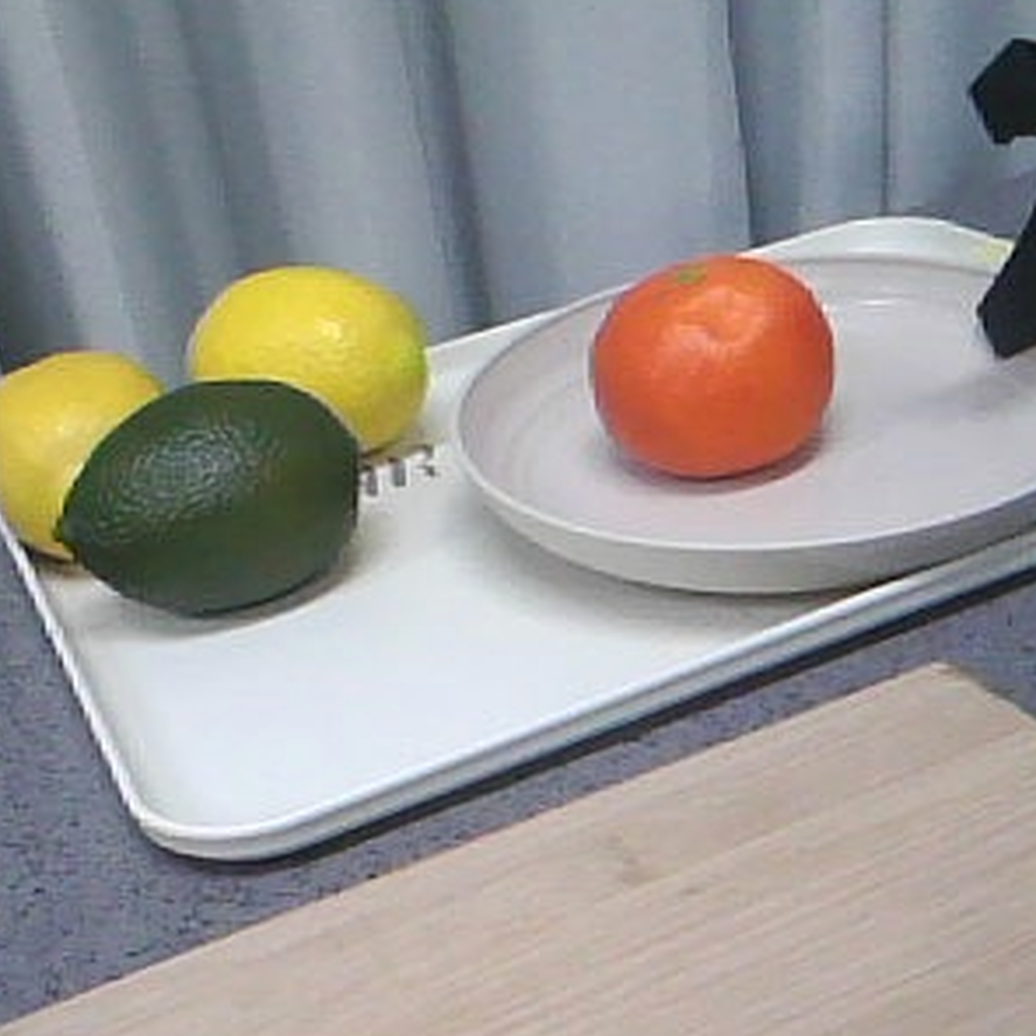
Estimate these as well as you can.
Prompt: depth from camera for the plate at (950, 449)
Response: 523 millimetres.

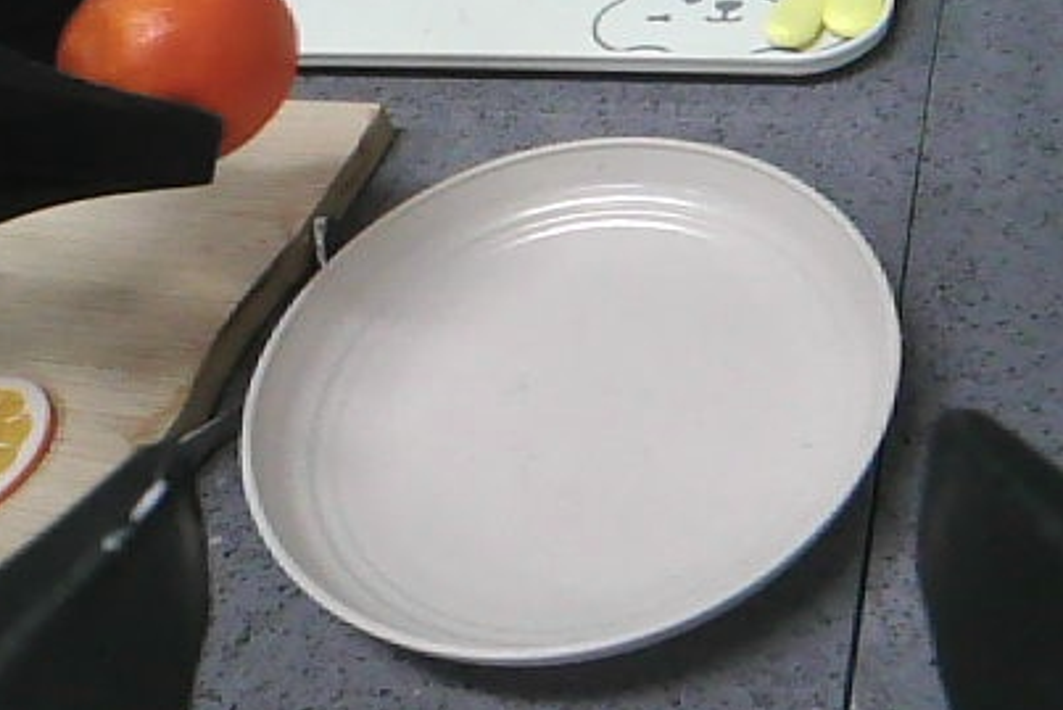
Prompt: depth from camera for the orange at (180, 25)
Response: 372 millimetres.

